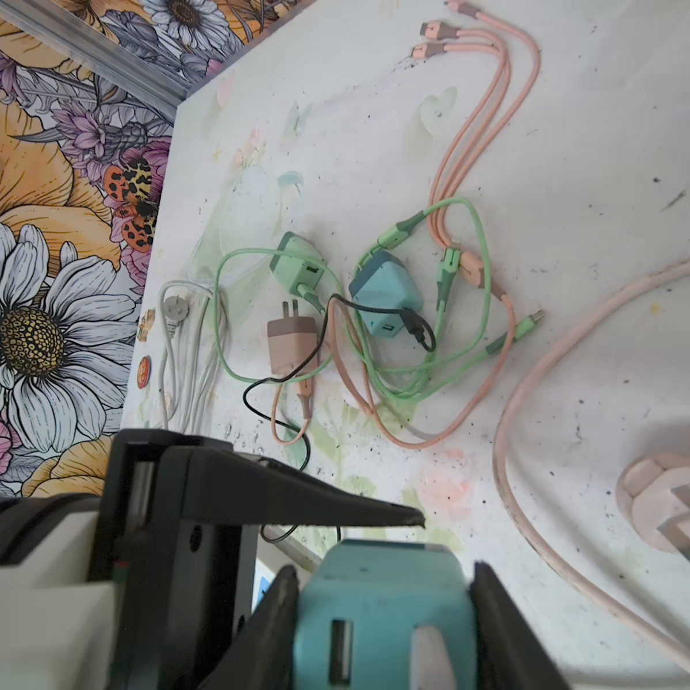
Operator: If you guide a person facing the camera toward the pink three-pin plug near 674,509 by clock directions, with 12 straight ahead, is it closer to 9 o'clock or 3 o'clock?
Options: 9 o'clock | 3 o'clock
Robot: 9 o'clock
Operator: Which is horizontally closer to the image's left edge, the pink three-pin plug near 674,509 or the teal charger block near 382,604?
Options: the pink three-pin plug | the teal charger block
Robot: the teal charger block
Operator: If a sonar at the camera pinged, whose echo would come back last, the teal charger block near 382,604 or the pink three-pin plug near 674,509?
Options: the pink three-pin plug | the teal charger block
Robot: the pink three-pin plug
